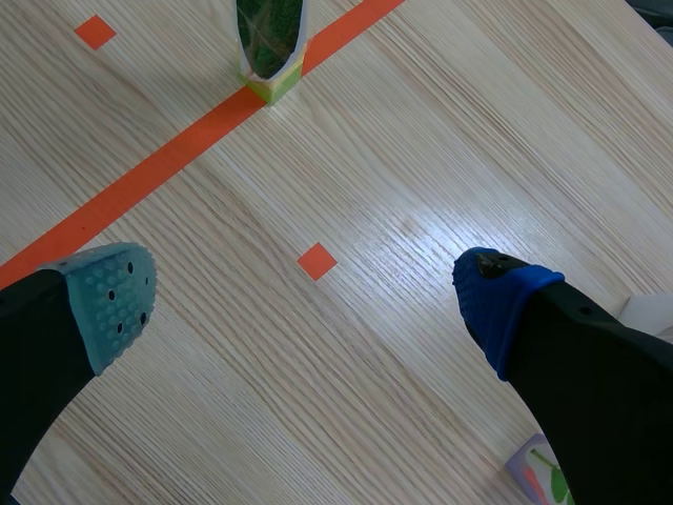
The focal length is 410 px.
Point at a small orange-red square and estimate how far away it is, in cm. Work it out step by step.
Location: (317, 262)
Edges: (306, 251), (326, 272)
Size in the image = √((326 - 306)² + (272 - 251)²) = 29 px
Physical size ≈ 1.9 cm
Distance = focal length · physical size / size in the image = 410 · 1.9 / 29 = 26.9 cm
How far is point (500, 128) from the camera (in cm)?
32.7
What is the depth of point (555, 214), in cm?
32.1
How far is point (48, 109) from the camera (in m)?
0.261
